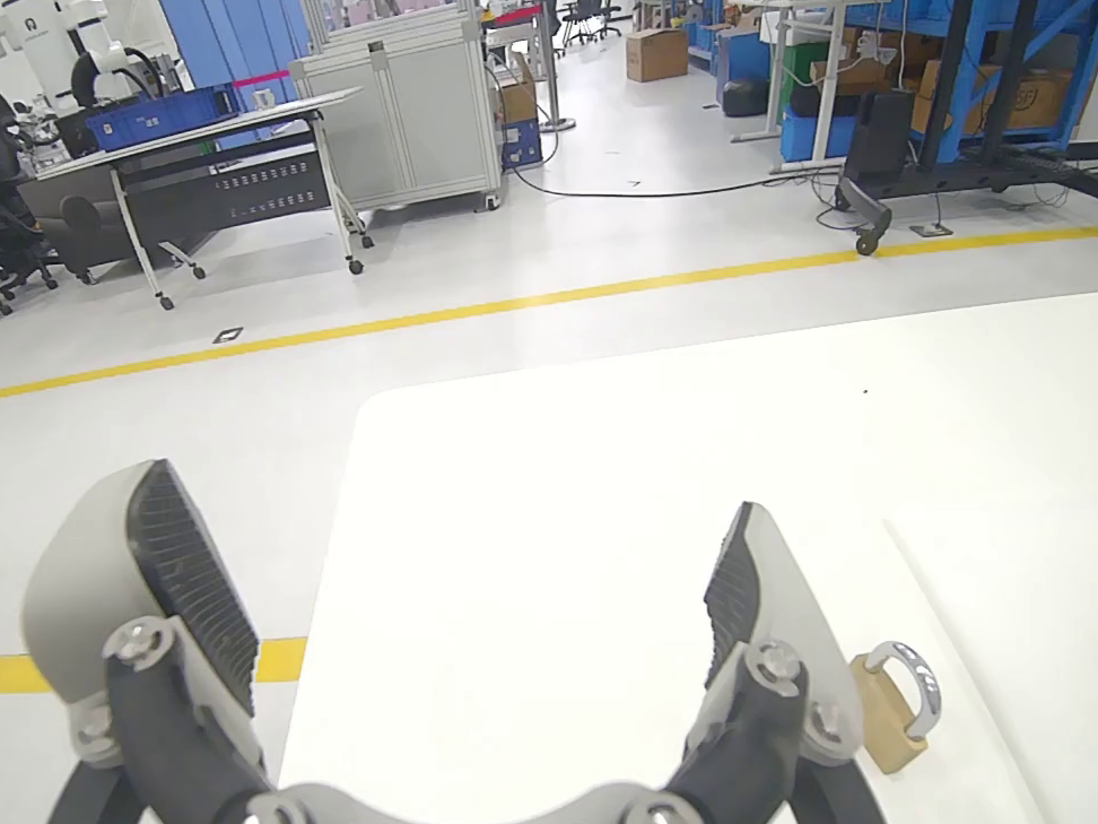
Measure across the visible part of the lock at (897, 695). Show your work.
True size: about 5.1 cm
Opposite edges: (887, 642), (910, 760)
Apparent size = sqrt((910 - 887)^2 + (760 - 642)^2) = 120 px
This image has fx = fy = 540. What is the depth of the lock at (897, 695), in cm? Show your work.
Distance = focal length * true size / apparent size = 540 * 5.1 / 120 = 22.9 cm
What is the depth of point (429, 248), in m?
2.66
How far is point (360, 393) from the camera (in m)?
1.81
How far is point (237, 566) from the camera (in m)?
1.34
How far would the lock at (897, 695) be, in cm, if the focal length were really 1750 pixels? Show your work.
Distance = focal length * true size / apparent size = 1750 * 5.1 / 120 = 74.4 cm
